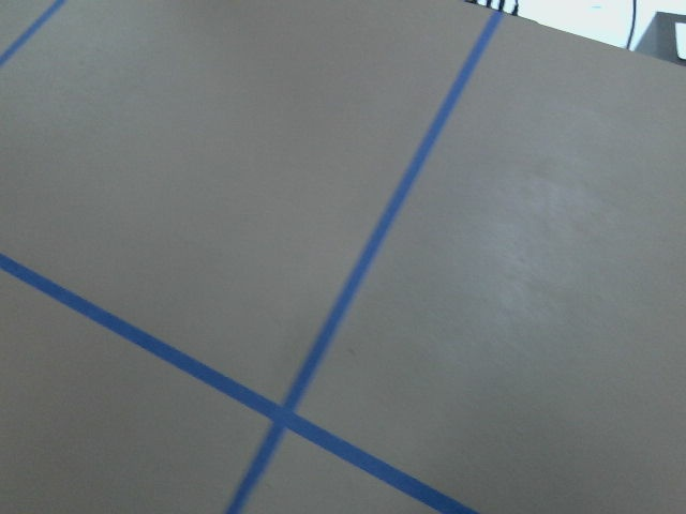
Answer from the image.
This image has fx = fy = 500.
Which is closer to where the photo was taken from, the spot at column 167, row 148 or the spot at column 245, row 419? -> spot at column 245, row 419
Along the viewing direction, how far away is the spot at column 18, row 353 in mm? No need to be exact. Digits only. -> 343
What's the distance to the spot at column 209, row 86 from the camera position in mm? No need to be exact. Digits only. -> 437
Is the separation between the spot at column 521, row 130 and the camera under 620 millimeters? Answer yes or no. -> yes
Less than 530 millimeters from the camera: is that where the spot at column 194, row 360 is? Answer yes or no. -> yes
